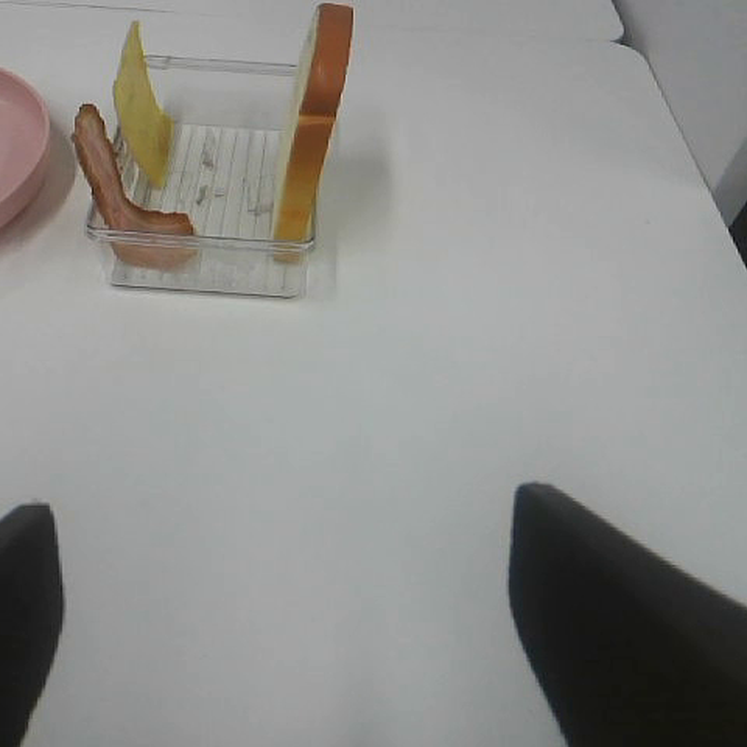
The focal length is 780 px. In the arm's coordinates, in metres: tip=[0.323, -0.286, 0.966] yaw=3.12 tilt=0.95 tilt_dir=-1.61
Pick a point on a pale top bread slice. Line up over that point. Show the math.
Pale top bread slice: pixel (321, 78)
Going straight down, the gripper lands at: (242, 746)
Gap right in the picture ≈ 0.035 m
Gap up in the picture ≈ 0.302 m
Picture right, in the arm's axes = (cos(yaw), sin(yaw)) = (cos(3.12), sin(3.12)) = (-1.000, 0.022)
Picture up, in the arm's axes = (-sin(yaw), cos(yaw)) = (-0.022, -1.000)
Move = gap right × picture right + gap up × picture up = 0.035 × (-1.000, 0.022) + 0.302 × (-0.022, -1.000) = (-0.042, -0.301) m
Goal = tip + move = (0.323, -0.286) + (-0.042, -0.301) = (0.281, -0.587) m
Length of the move = √((-0.042)² + (-0.301)²) = 0.304 m
Lined up to begin with (within 0.02 m)? 0.304 ≥ 0.02, so no
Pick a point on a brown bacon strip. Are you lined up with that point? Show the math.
Brown bacon strip: pixel (95, 154)
Going straight down, the gripper lands at: (242, 746)
Gap right in the picture ≈ -0.087 m
Gap up in the picture ≈ 0.294 m
Picture right, in the arm's axes = (cos(yaw), sin(yaw)) = (cos(3.12), sin(3.12)) = (-1.000, 0.022)
Picture up, in the arm's axes = (-sin(yaw), cos(yaw)) = (-0.022, -1.000)
Move = gap right × picture right + gap up × picture up = -0.087 × (-1.000, 0.022) + 0.294 × (-0.022, -1.000) = (0.081, -0.296) m
Goal = tip + move = (0.323, -0.286) + (0.081, -0.296) = (0.404, -0.582) m
Length of the move = √(0.081² + (-0.296)²) = 0.307 m
Lined up (within 0.02 m)? 0.307 ≥ 0.02, so no
